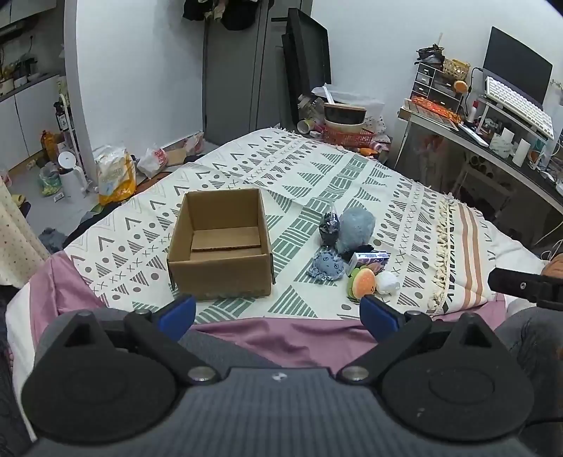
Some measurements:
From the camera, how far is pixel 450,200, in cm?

Around 72.4 cm.

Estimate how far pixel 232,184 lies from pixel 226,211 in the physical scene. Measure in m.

Around 0.159 m.

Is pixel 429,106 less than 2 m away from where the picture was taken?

yes

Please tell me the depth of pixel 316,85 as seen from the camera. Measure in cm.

I'd estimate 100.7 cm.

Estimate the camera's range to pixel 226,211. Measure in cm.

I'd estimate 52.5 cm.

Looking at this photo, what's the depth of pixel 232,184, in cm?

It's 66.1 cm away.

